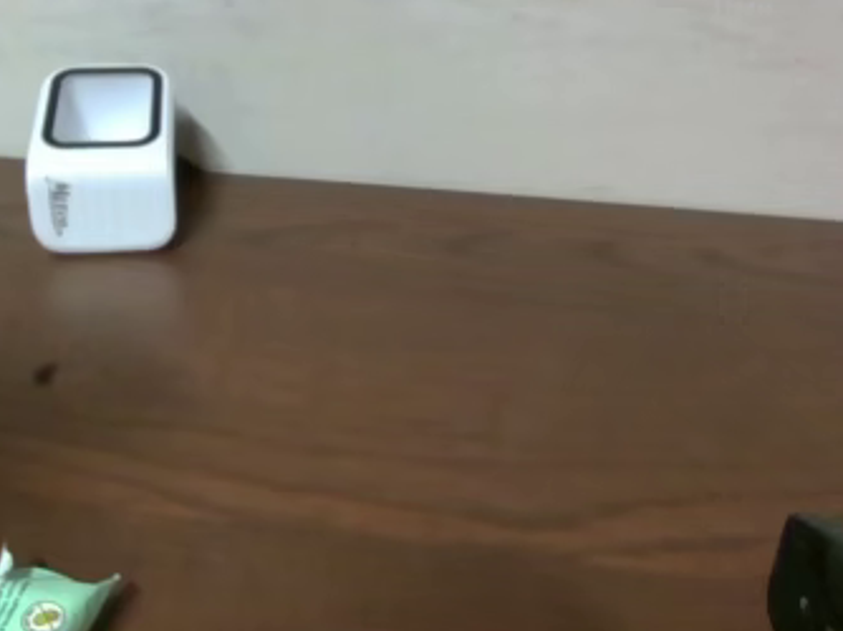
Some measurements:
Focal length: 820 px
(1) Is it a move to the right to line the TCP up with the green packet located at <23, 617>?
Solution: no
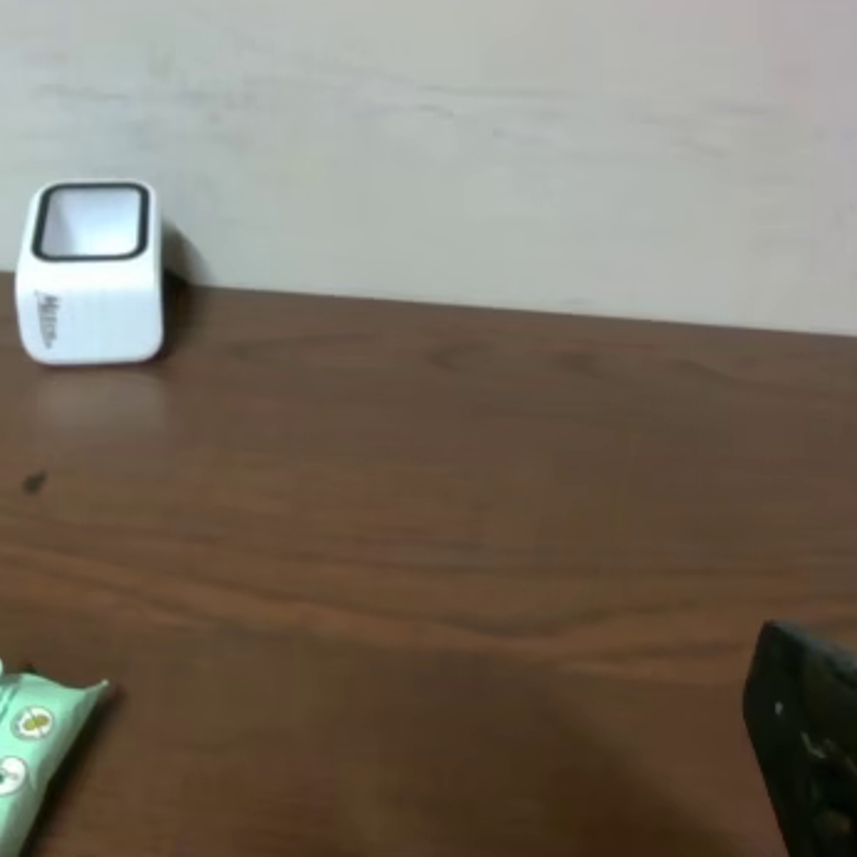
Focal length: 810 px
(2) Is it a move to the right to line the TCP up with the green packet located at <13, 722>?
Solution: no
